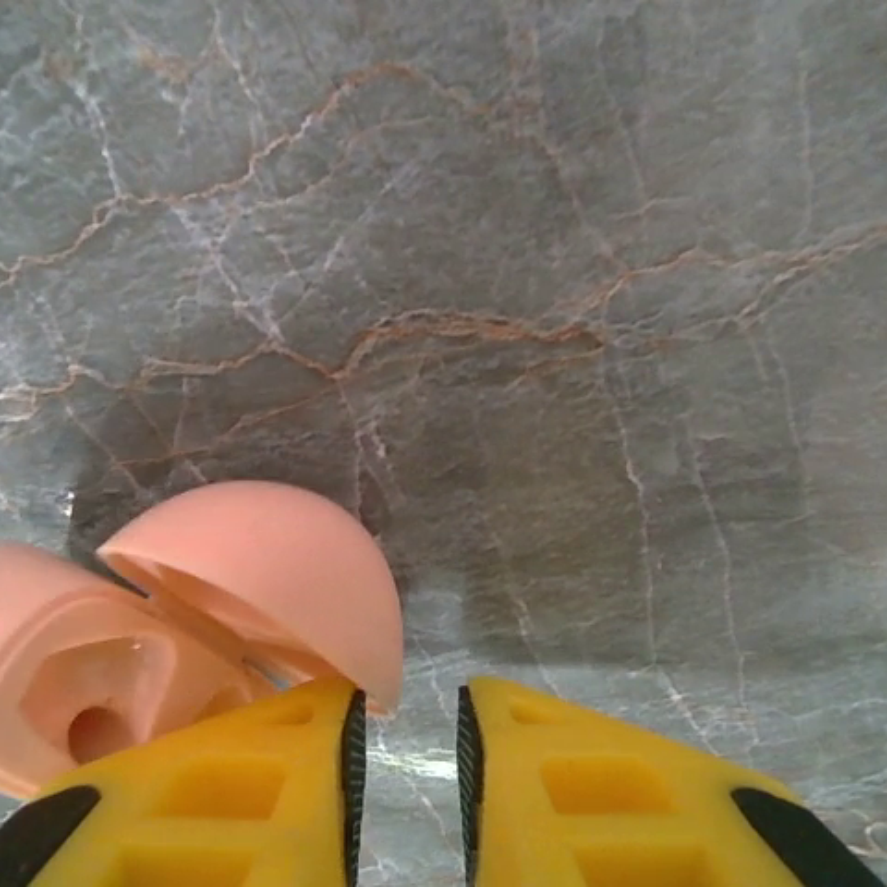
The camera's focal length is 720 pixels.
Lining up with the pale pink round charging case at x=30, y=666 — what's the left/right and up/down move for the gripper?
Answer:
41 mm left, then 17 mm up
